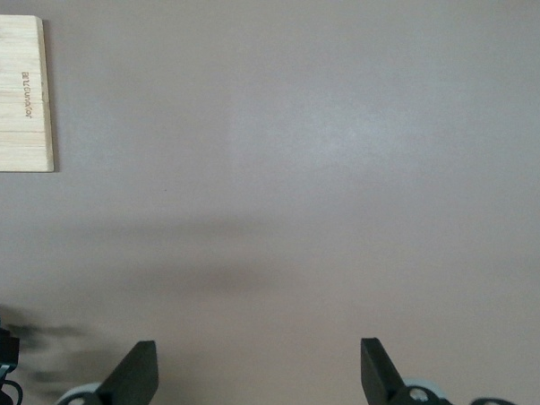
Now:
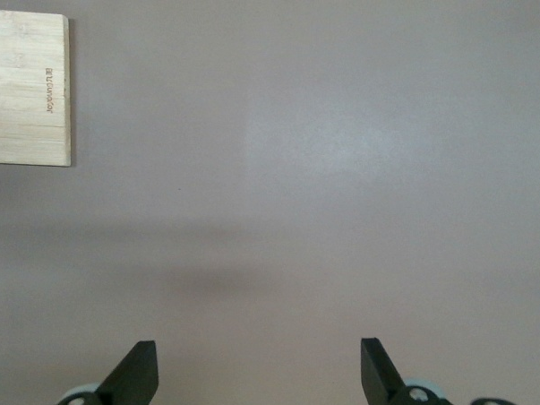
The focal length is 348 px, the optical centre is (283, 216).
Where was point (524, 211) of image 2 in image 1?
[521, 198]
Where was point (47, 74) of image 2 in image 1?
[24, 78]
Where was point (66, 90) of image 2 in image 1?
[44, 93]
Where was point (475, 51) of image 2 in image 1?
[463, 33]
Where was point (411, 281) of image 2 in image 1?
[407, 275]
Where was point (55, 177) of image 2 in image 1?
[38, 184]
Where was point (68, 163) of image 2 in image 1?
[51, 168]
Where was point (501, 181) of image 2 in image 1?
[496, 168]
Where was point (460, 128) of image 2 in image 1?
[451, 115]
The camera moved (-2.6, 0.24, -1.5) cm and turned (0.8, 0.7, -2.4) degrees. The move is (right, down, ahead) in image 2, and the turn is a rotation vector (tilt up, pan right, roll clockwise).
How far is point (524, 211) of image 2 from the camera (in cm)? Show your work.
Same point in image 1: (521, 198)
Lens distortion: small
Without the rotation = (521, 198) rotated by (-0.8, -0.7, 2.4) degrees = (515, 213)
Shift in x = 515 - 524 = -9 px, too small to triangulate
Estimated depth: about 60.9 cm
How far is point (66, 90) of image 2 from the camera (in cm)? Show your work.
Same point in image 1: (44, 93)
Lens distortion: small
Without the rotation = (44, 93) rotated by (-0.8, -0.7, 2.4) degrees = (44, 87)
Shift in x = 44 - 66 = -22 px
Pixels from centre = 44 - 283 = -239 px
Depth = (focal length * move right - pixels from centre * move ahead) / shift = (348 * (-2.6) - (-239) * (-1.5)) / (-22) = (-904.8 - 358.5) / (-22) = -1263.3 / (-22) = 57.4 cm
